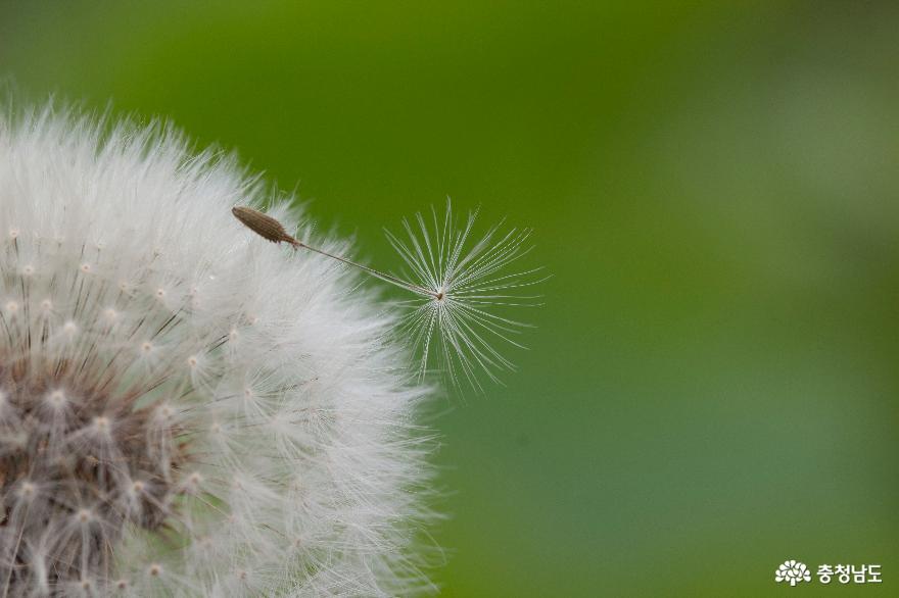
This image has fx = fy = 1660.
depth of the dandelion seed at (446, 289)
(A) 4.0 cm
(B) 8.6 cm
(B)
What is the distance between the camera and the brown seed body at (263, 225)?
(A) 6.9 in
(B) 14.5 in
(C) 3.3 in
(C)
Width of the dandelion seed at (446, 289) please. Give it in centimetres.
0.9 cm
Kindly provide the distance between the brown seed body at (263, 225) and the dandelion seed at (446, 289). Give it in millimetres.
10 mm
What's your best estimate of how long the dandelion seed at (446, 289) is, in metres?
0.016 m
